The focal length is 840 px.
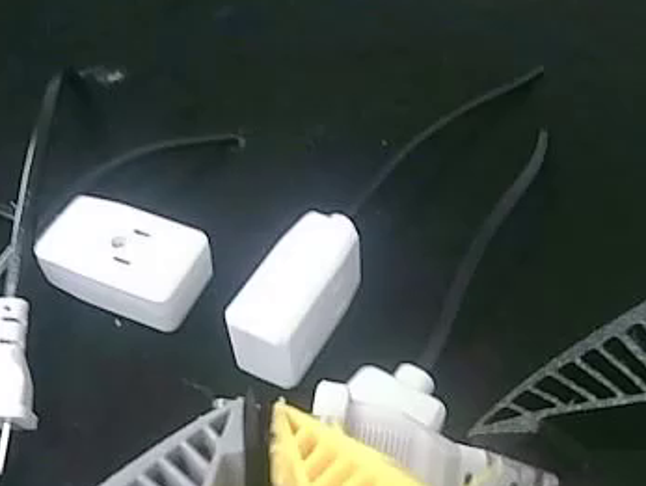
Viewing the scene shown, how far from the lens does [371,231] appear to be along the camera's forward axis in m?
0.29

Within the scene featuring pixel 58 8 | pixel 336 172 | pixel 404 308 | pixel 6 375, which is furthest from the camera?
pixel 58 8

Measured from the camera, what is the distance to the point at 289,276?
0.24 metres

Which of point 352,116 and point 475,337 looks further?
point 352,116

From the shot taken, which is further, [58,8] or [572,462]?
[58,8]

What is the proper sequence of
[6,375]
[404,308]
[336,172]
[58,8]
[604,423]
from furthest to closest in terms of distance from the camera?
1. [58,8]
2. [336,172]
3. [404,308]
4. [6,375]
5. [604,423]

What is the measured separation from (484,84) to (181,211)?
0.432ft

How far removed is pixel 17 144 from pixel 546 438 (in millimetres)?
242

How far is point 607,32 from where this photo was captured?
35.9cm

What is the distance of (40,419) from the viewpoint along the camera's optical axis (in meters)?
0.24

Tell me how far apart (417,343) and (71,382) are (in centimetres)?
10.5

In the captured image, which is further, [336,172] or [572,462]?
[336,172]

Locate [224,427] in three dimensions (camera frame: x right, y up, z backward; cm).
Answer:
(-1.4, -2.5, -11.6)

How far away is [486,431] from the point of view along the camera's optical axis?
13.6cm

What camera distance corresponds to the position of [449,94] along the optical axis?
1.096ft

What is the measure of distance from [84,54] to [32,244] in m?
0.11

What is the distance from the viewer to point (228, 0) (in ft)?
1.21

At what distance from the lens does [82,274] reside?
0.845ft

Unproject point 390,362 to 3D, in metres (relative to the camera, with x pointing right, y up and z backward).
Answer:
(0.021, -0.036, -0.257)

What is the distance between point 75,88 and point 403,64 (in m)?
0.13

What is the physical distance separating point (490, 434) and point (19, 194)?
18.9 centimetres

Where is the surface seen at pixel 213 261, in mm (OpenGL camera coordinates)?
(-36, -6, -280)

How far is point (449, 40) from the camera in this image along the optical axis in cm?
35.4
